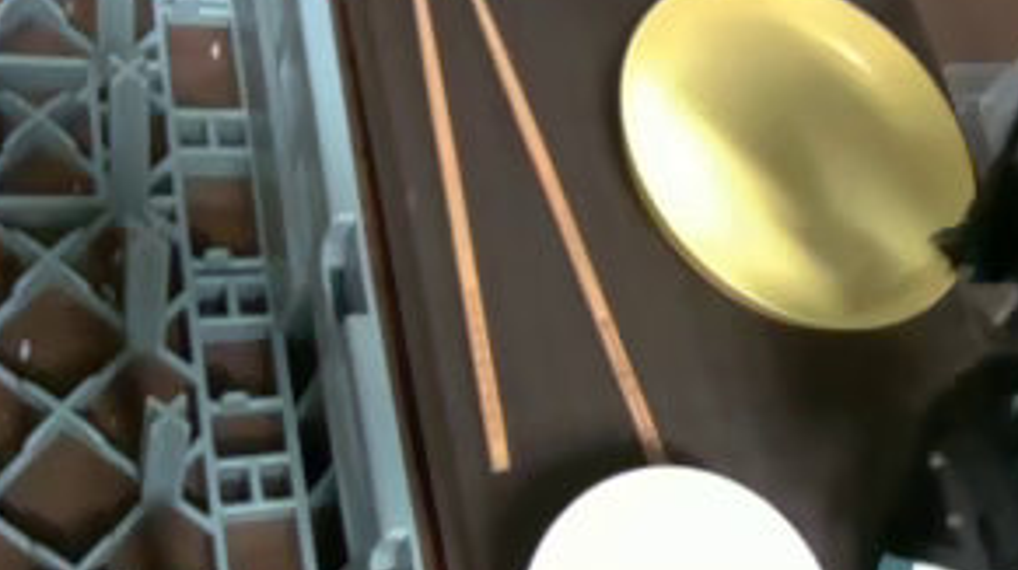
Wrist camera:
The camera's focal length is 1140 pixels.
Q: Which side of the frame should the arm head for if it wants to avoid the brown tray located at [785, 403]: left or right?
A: Left.
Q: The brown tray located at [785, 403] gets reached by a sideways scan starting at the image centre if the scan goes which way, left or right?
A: Right.
